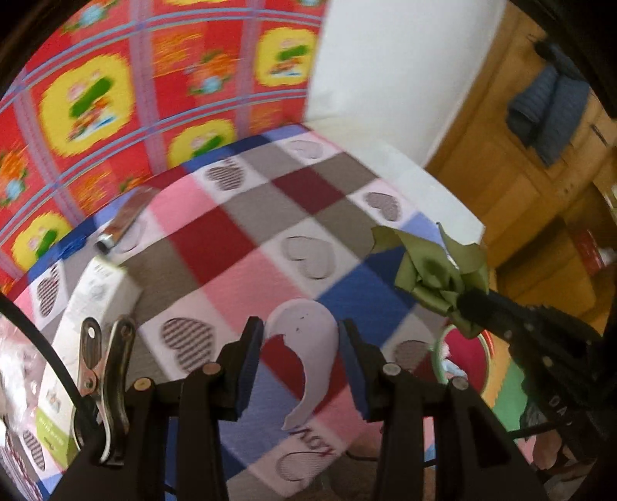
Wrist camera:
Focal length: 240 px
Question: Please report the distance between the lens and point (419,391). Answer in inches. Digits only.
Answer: 2.5

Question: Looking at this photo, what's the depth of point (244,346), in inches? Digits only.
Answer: 3.7

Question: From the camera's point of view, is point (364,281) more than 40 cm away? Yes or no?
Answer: no

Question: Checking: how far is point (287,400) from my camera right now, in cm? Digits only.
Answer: 17.4

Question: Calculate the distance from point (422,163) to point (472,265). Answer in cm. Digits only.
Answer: 168.3

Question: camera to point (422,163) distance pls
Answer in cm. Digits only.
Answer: 142.3

